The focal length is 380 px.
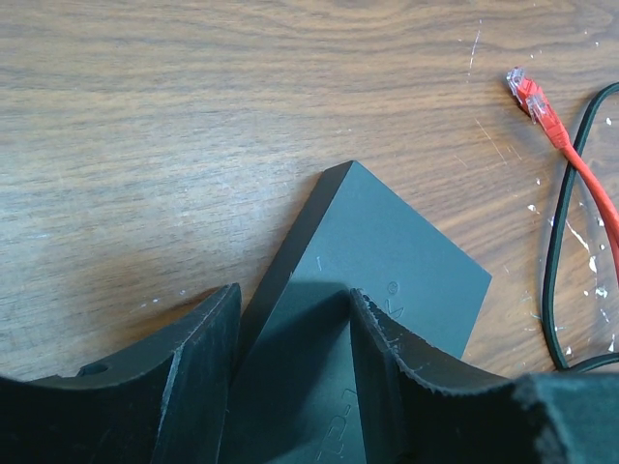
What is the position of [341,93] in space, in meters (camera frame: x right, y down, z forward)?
(0.013, -0.069, 0.182)

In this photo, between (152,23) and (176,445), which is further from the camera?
(152,23)

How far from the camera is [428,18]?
0.211 metres

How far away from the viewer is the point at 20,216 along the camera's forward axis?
0.122 m

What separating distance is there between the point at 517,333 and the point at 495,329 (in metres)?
0.022

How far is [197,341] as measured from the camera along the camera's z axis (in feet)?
0.299

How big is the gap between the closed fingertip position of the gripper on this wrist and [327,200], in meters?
0.040

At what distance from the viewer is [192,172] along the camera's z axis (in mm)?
148

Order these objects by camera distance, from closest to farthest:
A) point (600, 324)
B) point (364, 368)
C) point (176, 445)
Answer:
1. point (176, 445)
2. point (364, 368)
3. point (600, 324)

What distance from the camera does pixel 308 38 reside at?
17.4 cm

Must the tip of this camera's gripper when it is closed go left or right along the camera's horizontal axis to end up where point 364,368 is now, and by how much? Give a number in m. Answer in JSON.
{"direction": "right", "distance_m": 0.022}

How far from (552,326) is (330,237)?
0.628 feet

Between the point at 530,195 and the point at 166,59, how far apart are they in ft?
0.755

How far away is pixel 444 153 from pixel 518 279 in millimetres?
99

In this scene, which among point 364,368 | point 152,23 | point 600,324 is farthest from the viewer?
point 600,324

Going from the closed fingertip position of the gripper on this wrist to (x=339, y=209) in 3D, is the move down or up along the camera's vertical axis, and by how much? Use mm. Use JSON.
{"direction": "up", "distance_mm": 35}

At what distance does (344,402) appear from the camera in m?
0.147

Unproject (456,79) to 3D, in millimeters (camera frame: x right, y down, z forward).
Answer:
(82, -91, 219)

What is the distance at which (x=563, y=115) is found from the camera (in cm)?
27.1

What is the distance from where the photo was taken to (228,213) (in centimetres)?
15.4

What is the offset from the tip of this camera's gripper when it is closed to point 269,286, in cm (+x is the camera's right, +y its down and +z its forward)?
(-1.0, -0.4, 0.1)

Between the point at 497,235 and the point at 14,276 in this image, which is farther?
the point at 497,235

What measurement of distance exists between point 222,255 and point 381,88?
11.7cm

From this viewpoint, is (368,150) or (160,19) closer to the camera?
(160,19)

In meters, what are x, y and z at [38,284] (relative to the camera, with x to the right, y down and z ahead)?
(-0.092, 0.017, 0.124)

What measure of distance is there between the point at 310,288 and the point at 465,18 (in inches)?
7.68

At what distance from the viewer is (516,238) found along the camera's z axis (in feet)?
0.791
